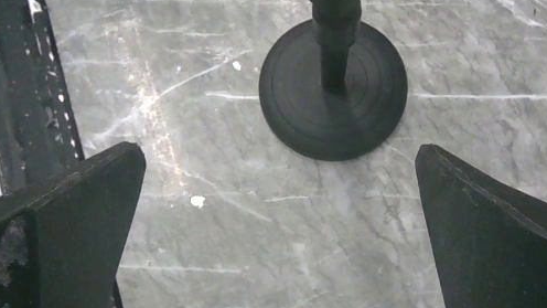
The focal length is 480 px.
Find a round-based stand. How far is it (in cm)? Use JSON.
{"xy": [332, 126], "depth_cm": 34.1}
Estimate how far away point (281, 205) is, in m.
0.344
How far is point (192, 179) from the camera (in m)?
0.354
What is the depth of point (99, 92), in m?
0.378
